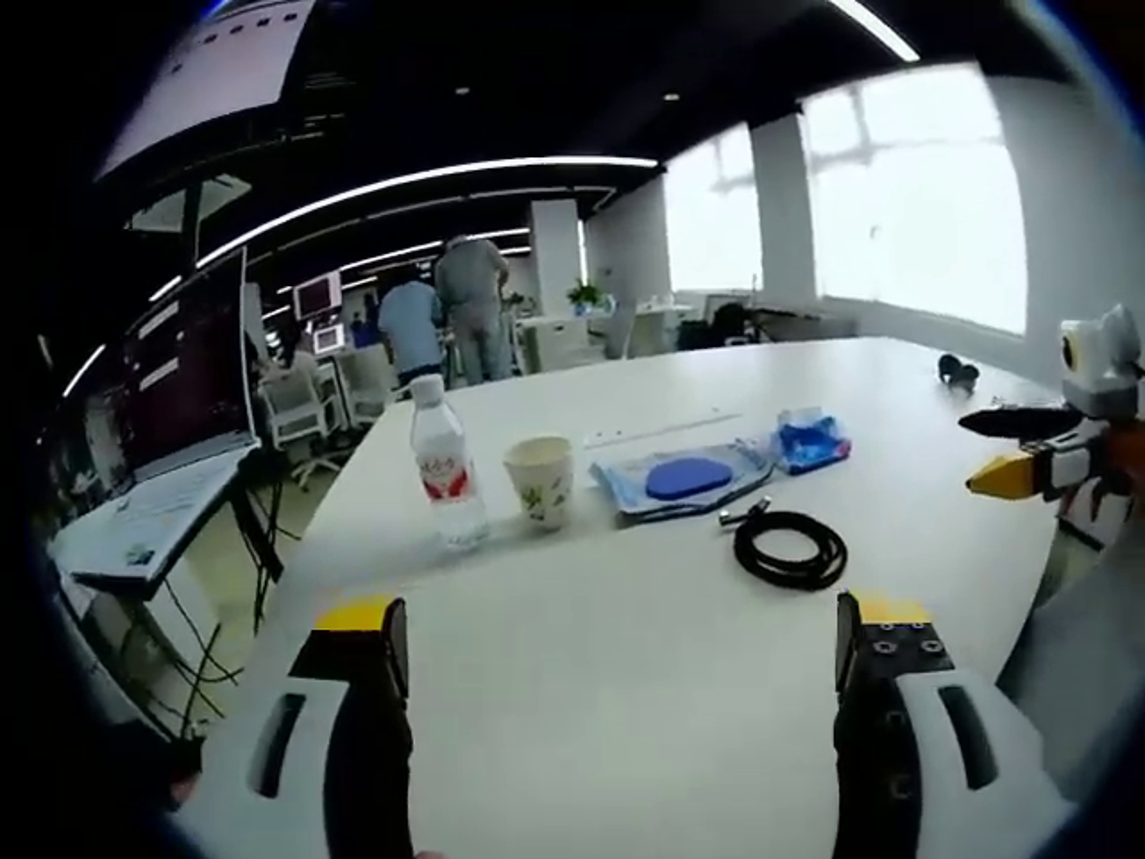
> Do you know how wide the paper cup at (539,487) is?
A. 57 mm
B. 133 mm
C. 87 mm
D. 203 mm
A.
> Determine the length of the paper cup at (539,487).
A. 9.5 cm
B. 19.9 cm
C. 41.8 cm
A.
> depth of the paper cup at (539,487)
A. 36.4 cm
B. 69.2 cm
A.
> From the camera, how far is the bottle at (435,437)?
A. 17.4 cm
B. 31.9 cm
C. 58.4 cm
B.
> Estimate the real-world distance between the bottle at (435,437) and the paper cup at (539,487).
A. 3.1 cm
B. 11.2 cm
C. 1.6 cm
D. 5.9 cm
B.
